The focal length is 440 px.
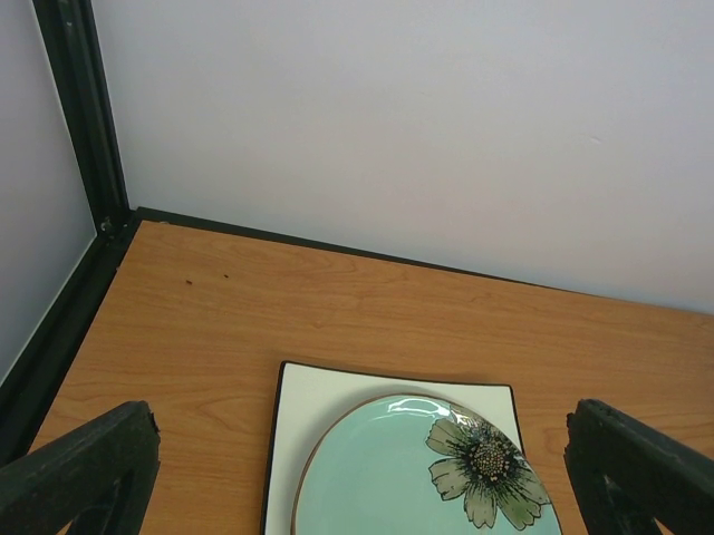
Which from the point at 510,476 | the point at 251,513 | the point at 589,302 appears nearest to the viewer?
the point at 251,513

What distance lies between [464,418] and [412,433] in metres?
0.047

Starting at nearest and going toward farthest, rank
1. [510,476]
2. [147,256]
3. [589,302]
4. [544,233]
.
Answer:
[510,476]
[147,256]
[544,233]
[589,302]

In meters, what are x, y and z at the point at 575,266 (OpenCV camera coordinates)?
(0.278, -0.002, 0.544)

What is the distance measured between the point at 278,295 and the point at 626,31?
0.377 m

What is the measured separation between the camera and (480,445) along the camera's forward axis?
0.358 meters

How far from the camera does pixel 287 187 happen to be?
0.472 metres

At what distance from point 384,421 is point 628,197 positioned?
35.2cm

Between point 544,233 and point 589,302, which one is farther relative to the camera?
point 589,302

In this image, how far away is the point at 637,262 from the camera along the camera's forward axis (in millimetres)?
534

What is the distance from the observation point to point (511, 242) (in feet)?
1.698

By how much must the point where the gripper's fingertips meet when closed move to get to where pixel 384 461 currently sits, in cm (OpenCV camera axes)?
(2.3, 11.5, 24.2)

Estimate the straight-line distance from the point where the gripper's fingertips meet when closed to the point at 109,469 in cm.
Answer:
4.8

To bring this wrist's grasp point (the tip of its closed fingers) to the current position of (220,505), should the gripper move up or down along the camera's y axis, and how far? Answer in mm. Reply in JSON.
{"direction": "down", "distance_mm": 133}

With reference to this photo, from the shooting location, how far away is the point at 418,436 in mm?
355

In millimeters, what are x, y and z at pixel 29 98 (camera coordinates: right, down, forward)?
(-255, -134, 339)

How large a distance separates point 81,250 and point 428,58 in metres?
0.403

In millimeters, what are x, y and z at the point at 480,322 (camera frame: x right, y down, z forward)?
(141, 60, 484)

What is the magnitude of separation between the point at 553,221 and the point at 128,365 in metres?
0.454

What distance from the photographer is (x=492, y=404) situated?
38.9 centimetres

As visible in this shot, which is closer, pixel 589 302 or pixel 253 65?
pixel 253 65

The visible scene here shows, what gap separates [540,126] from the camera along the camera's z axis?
0.407m

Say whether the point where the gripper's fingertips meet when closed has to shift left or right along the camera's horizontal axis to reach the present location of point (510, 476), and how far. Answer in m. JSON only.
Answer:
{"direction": "right", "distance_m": 0.124}

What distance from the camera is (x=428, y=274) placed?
0.515 metres

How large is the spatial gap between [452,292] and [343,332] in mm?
149

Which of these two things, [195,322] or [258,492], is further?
[195,322]

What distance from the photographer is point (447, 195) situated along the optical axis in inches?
18.55
